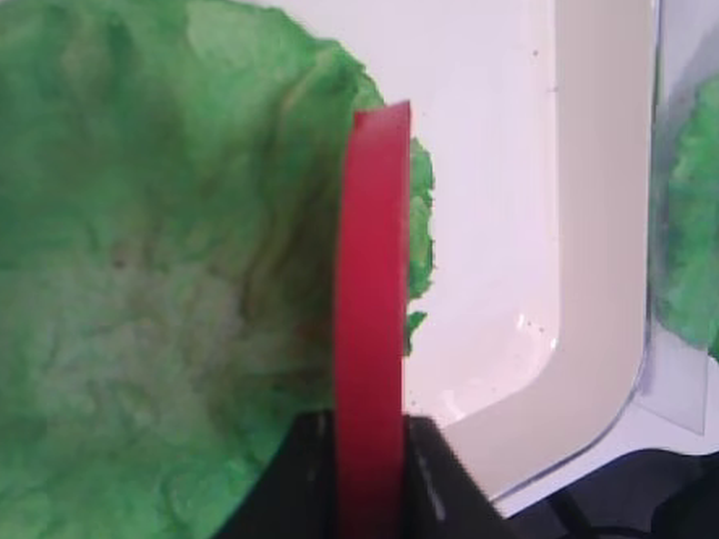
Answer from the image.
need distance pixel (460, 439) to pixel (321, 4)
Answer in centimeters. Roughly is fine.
about 12 cm

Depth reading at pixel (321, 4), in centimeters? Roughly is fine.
about 17 cm

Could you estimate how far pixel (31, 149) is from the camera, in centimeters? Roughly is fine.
about 13 cm

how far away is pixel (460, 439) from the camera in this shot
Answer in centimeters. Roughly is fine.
about 22 cm

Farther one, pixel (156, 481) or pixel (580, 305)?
pixel (580, 305)

